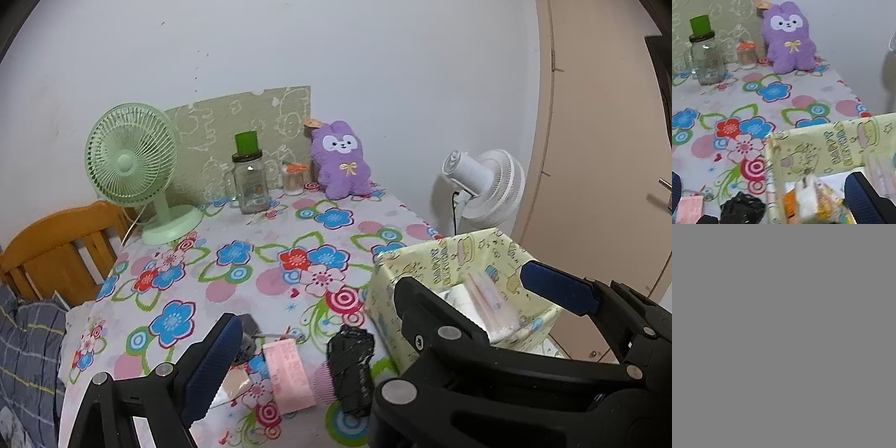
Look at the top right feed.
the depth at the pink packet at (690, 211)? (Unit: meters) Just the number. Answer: 0.293
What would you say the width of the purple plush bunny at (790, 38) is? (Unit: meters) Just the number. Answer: 0.134
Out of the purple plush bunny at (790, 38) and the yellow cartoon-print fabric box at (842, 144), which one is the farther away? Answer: purple plush bunny
